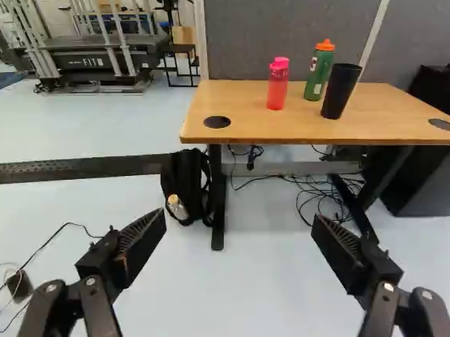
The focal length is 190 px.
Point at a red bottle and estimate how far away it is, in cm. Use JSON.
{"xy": [278, 86], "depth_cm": 67.6}
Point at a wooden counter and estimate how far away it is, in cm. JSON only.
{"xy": [255, 126], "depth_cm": 62.4}
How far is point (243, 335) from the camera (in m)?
0.744
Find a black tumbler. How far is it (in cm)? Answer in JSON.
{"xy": [341, 91], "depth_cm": 61.0}
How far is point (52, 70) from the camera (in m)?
2.510
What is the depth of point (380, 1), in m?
0.839
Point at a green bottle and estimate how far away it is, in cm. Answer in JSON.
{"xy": [317, 77], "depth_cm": 74.8}
